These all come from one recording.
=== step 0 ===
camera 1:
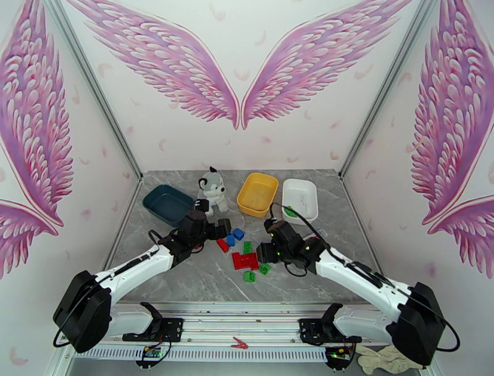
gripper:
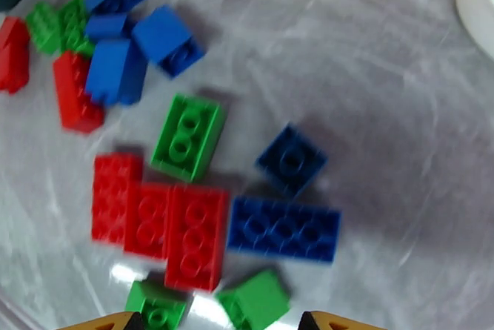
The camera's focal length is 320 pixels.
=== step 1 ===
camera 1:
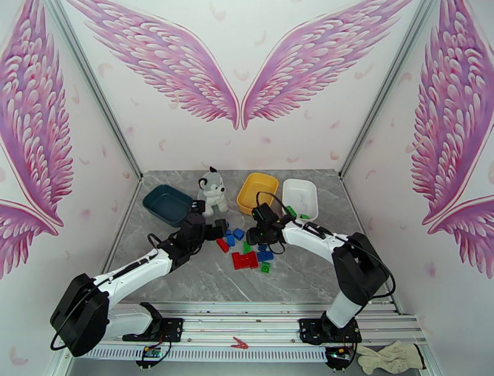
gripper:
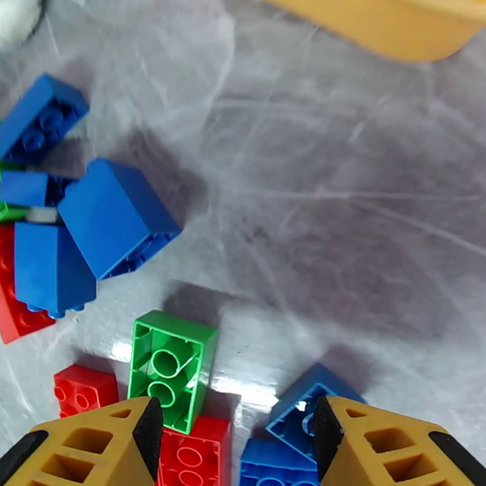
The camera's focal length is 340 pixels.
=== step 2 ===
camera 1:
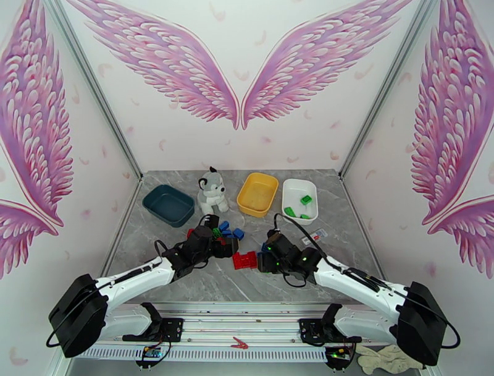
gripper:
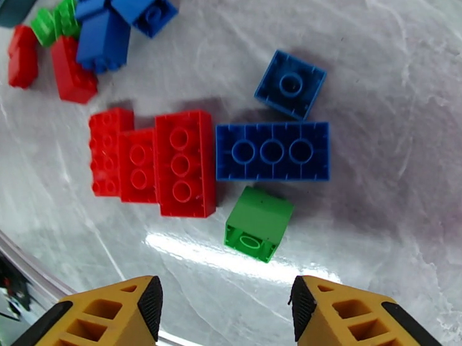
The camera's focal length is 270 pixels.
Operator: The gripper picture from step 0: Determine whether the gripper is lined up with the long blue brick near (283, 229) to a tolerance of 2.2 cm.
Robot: No.
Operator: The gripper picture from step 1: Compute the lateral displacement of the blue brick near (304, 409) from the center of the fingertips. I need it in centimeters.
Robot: Right: 2.7 cm.
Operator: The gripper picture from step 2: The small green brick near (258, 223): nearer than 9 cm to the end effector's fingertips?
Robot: Yes.
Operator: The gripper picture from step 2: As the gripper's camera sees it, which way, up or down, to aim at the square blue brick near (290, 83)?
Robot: Up.
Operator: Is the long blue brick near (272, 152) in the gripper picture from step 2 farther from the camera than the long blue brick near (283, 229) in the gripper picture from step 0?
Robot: No.
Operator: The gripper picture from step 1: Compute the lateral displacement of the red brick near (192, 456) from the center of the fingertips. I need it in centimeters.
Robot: Left: 2.2 cm.
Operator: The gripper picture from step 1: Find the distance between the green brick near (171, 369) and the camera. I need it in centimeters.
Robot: 13.6 cm.
